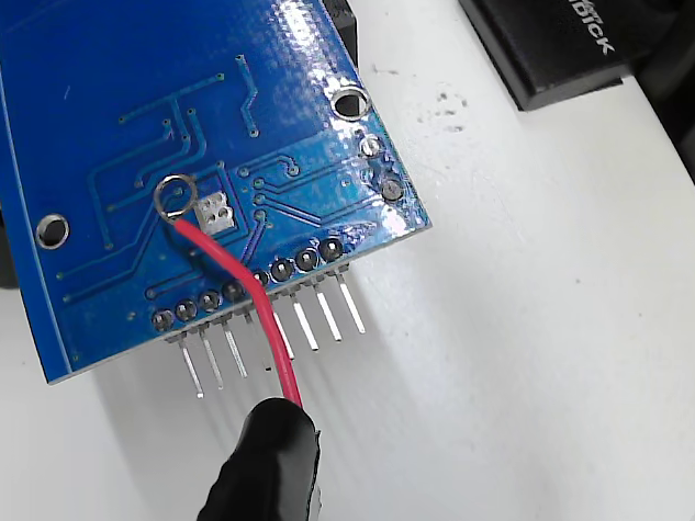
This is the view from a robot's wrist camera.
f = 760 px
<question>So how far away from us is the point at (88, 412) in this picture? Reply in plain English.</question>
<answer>Somewhere near 21.5 cm.</answer>
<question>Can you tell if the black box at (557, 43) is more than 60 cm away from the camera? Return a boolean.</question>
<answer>False</answer>
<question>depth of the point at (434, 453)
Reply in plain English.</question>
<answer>Maybe 21.3 cm.</answer>
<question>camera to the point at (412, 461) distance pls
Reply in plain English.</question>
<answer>Roughly 21.3 cm from the viewpoint.</answer>
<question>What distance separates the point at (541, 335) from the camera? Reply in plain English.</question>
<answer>The depth is 22.3 cm.</answer>
